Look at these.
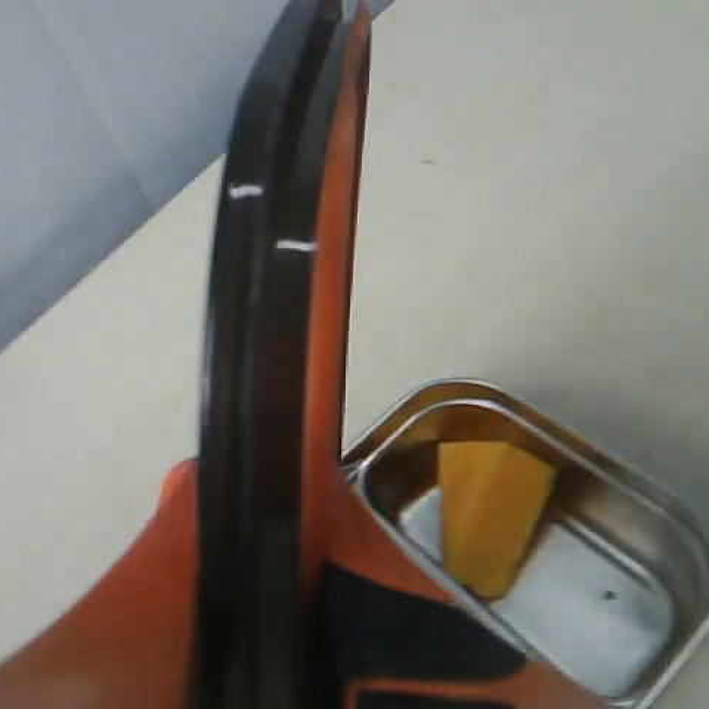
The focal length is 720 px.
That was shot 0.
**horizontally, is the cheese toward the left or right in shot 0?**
right

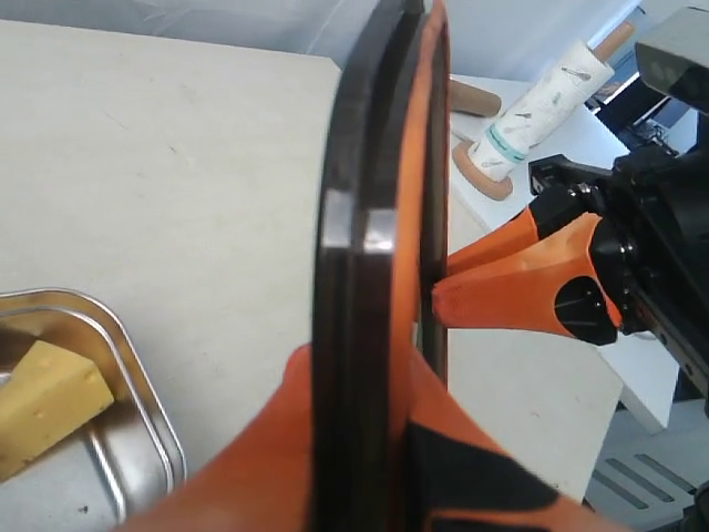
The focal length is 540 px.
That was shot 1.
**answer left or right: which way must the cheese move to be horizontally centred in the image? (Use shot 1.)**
right

